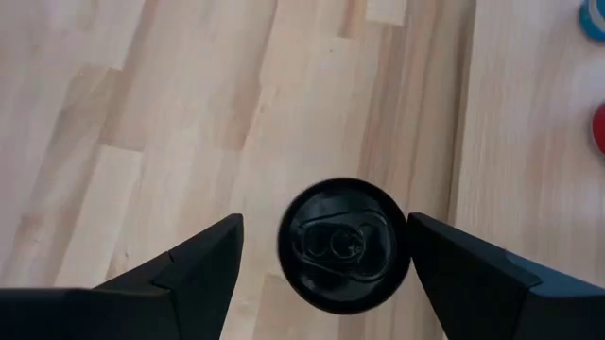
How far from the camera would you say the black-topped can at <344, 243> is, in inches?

4.5 in.

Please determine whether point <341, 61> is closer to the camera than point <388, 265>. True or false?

False.

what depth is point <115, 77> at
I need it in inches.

12.0 in.

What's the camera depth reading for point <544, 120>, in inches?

9.8 in.

